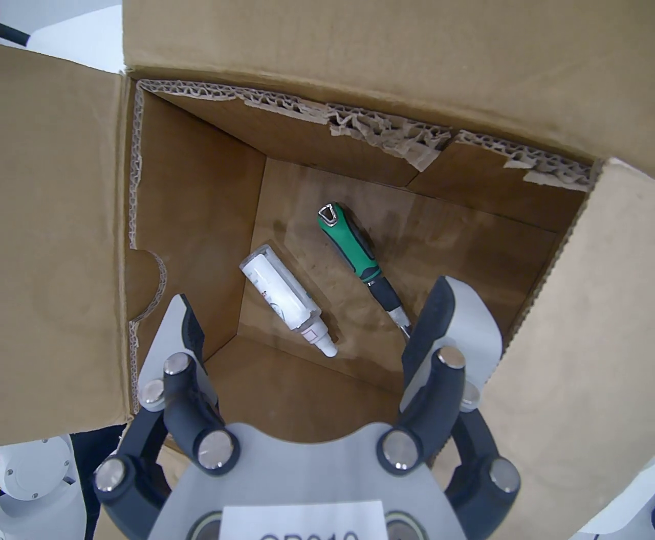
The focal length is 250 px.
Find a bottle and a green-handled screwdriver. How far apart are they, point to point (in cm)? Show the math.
Bottle: at (262, 267), depth ≈ 27.5 cm
Green-handled screwdriver: at (335, 224), depth ≈ 24.7 cm
Gap across the image ≈ 8.8 cm
Depth gap = 27.5 - 24.7 = 2.8 cm
Distance = √(gap across the image² + depth gap²) = √(8.8² + 2.8²) = 9.2 cm
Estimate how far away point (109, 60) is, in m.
0.28
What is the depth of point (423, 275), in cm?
26.0
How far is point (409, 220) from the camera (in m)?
0.25
